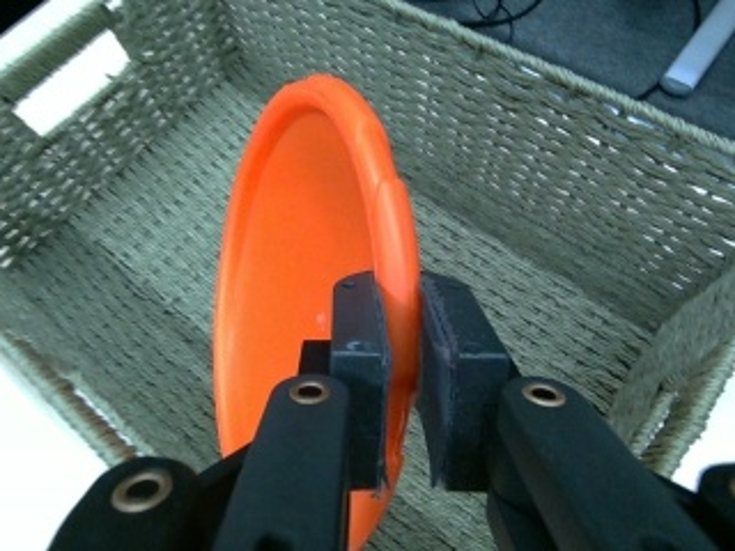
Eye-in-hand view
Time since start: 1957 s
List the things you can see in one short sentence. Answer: I can see my black gripper holding an orange round plate-like object, a woven basket, some dark cables and a pale tube-like bar on a dark floor.
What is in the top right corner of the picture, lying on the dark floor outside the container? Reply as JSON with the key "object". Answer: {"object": "pale grey tube-like bar"}
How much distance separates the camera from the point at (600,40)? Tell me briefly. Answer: The depth is 147 cm.
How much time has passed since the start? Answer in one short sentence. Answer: 1957 seconds have passed since the start.
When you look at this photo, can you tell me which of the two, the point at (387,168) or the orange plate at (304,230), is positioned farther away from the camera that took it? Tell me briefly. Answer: The orange plate at (304,230) lies farther out.
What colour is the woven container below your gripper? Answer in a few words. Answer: Greyish green.
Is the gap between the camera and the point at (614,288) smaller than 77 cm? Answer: Yes.
